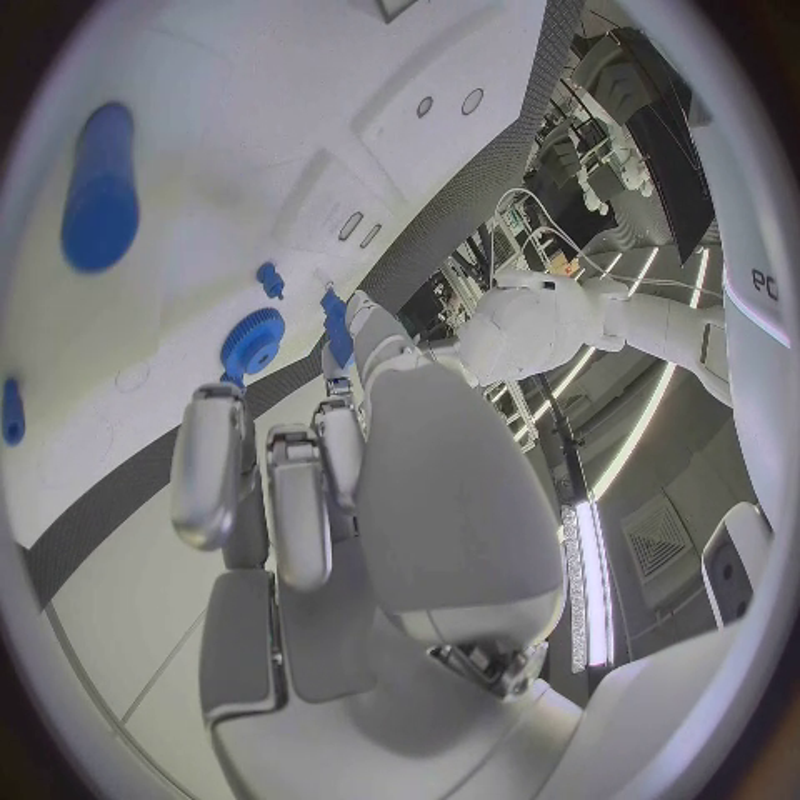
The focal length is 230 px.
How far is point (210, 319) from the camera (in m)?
0.116
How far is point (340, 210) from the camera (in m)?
0.132
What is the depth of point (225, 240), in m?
0.086
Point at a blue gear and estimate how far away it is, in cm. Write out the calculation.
Position in the image: (252, 345)
Edges: (223, 373), (280, 316)
Size in the image = sqrt((280 - 223)^2 + (373 - 316)^2) = 81 px
True size: about 6.1 cm
Depth = focal length * true size / size in the image = 230 * 6.1 / 81 = 17.3 cm
